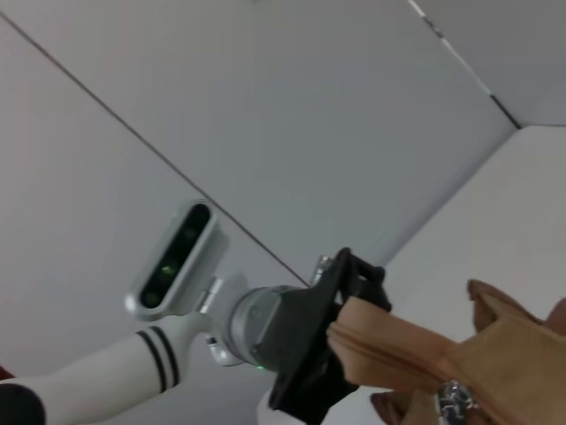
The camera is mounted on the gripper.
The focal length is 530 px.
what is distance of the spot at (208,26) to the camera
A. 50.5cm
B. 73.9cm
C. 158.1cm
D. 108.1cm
B
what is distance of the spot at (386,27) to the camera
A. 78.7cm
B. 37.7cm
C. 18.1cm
A
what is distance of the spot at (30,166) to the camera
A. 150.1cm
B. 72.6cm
B
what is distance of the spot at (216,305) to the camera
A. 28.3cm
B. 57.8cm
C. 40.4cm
C
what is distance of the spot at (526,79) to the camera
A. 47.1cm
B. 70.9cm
B
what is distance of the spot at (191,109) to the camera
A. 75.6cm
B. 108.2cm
A
